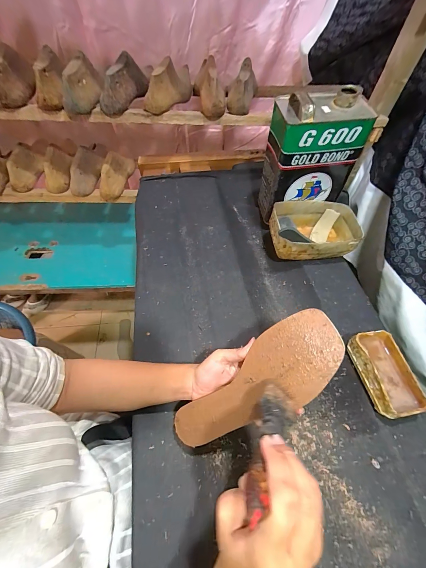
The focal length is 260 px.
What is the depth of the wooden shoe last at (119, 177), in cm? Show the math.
Endpoints: (123, 156), (105, 201)
True span ≈ 13.8 cm
Span in pixels = sqrt((123 - 105)^2 + (201 - 156)^2) = 48 px
Distance from the camera = focal length * true span / span in pixels = 260 * 13.8 / 48 = 74.8 cm
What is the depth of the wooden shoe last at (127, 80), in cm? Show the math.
Endpoints: (100, 107), (142, 72)
True span ≈ 12.1 cm
Span in pixels = sqrt((142 - 100)^2 + (107 - 72)^2) = 55 px
Distance from the camera = focal length * true span / span in pixels = 260 * 12.1 / 55 = 57.2 cm
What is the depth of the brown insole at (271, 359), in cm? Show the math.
Endpoints: (190, 447), (330, 320)
True span ≈ 22.8 cm
Span in pixels = sqrt((330 - 190)^2 + (447 - 320)^2) = 189 px
Distance from the camera = focal length * true span / span in pixels = 260 * 22.8 / 189 = 31.4 cm
